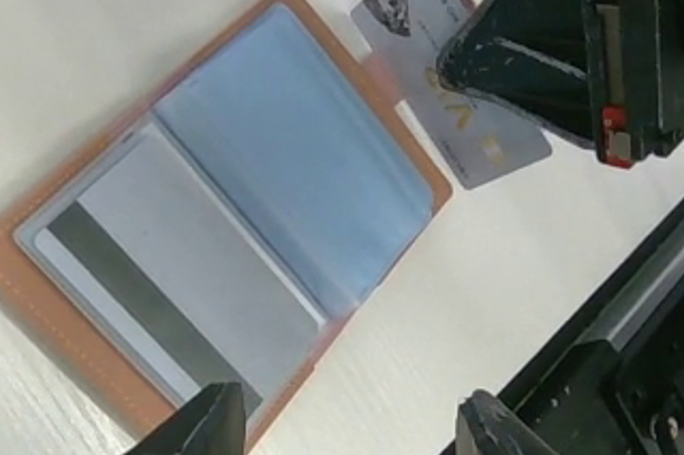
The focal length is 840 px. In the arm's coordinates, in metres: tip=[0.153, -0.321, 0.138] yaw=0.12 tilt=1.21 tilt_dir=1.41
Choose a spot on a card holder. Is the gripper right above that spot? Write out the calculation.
Card holder: pixel (208, 244)
Where the gripper would land: (108, 451)
Error right in the image ≈ 0.024 m
Error up in the image ≈ 0.067 m
Image right, in the arm's axes = (cos(yaw), sin(yaw)) = (cos(0.12), sin(0.12)) = (0.993, 0.120)
Image up, in the arm's axes = (-sin(yaw), cos(yaw)) = (-0.120, 0.993)
Move = error right × image right + error up × image up = 0.024 × (0.993, 0.120) + 0.067 × (-0.120, 0.993) = (0.016, 0.069) m
New position = tip + move = (0.153, -0.321) + (0.016, 0.069) = (0.169, -0.252) m
Distance to move = √(0.016² + 0.069²) = 0.071 m
Lined up (within 0.02 m)? 0.071 ≥ 0.02, so no
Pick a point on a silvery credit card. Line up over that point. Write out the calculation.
Silvery credit card: pixel (411, 13)
Where the gripper would land: (108, 451)
Error right in the image ≈ 0.087 m
Error up in the image ≈ 0.158 m
Image right, in the arm's axes = (cos(yaw), sin(yaw)) = (cos(0.12), sin(0.12)) = (0.993, 0.120)
Image up, in the arm's axes = (-sin(yaw), cos(yaw)) = (-0.120, 0.993)
Move = error right × image right + error up × image up = 0.087 × (0.993, 0.120) + 0.158 × (-0.120, 0.993) = (0.067, 0.167) m
New position = tip + move = (0.153, -0.321) + (0.067, 0.167) = (0.220, -0.154) m
Distance to move = √(0.067² + 0.167²) = 0.180 m
Lined up before the move (within 0.02 m)? 0.180 ≥ 0.02, so no
